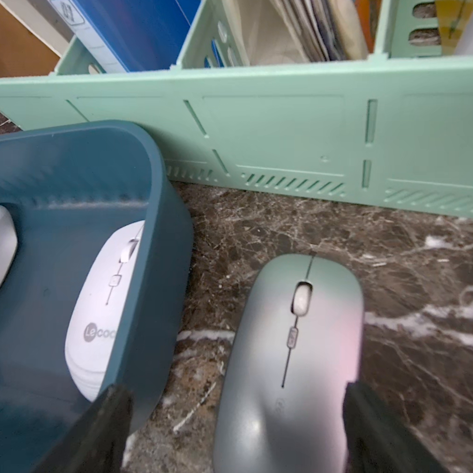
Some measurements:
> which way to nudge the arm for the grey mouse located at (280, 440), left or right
Right
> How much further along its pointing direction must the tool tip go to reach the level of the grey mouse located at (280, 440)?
1.6 centimetres
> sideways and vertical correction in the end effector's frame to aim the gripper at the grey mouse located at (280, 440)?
1.9 centimetres right, 4.4 centimetres down
